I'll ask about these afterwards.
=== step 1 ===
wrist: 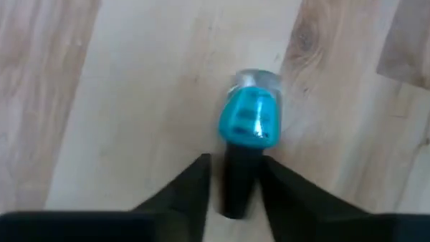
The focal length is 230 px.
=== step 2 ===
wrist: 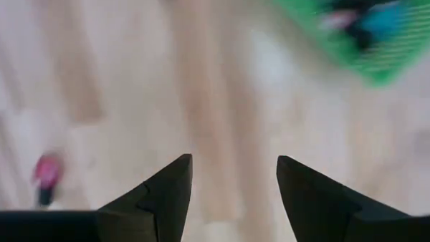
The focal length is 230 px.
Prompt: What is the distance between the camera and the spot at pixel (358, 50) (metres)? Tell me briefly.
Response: 0.219m, roughly.

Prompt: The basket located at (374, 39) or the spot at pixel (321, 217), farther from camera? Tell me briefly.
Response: the basket located at (374, 39)

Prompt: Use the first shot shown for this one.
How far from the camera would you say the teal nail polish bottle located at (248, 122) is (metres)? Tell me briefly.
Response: 0.079m.

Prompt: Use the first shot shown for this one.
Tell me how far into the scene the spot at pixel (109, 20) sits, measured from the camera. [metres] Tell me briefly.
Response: Approximately 0.085m.

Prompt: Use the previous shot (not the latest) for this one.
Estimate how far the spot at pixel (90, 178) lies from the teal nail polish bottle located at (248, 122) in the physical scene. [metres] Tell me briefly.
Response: roughly 0.066m

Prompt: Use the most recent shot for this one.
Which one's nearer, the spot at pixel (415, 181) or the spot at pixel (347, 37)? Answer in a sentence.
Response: The closer one is the spot at pixel (347, 37).

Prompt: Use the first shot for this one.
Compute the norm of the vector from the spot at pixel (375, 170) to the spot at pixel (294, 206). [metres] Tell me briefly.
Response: 0.051m

